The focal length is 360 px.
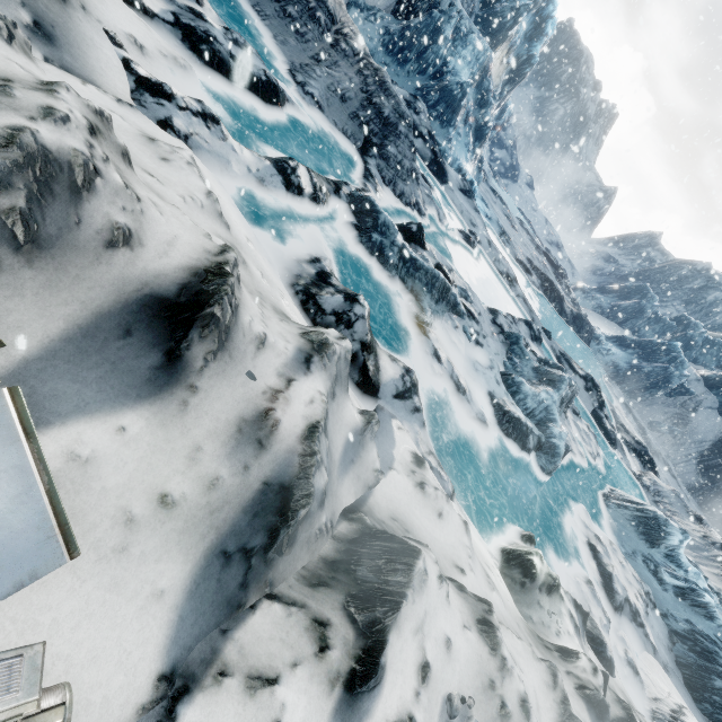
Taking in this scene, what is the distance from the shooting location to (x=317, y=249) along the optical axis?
6.21 metres

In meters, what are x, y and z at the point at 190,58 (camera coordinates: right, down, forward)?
(-2.91, -5.15, 6.14)

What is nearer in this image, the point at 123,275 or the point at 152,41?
the point at 123,275

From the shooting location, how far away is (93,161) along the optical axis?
7.29ft

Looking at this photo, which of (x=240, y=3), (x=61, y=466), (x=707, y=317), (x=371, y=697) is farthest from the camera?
(x=707, y=317)

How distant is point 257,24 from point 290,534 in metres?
12.8

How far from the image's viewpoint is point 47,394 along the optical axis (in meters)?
1.88

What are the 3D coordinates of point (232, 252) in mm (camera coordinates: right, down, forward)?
(-1063, -904, 2996)

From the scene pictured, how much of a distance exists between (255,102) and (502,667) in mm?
9320

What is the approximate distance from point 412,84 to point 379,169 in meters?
15.0

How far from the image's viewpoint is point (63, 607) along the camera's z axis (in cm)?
157

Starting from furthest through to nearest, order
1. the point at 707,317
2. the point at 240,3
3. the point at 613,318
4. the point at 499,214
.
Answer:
the point at 707,317 → the point at 613,318 → the point at 499,214 → the point at 240,3

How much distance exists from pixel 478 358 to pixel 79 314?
885 cm

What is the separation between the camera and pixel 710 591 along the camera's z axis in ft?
34.3

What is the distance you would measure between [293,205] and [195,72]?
273 centimetres

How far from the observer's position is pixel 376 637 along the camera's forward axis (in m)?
2.21

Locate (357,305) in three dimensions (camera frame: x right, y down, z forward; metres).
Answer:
(-0.06, -0.80, 5.16)

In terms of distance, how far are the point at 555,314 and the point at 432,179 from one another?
53.9 feet

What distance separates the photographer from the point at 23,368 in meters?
1.84

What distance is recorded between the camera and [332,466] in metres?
3.14

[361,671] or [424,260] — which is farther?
[424,260]

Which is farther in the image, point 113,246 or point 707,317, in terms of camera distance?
point 707,317

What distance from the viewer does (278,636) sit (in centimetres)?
209
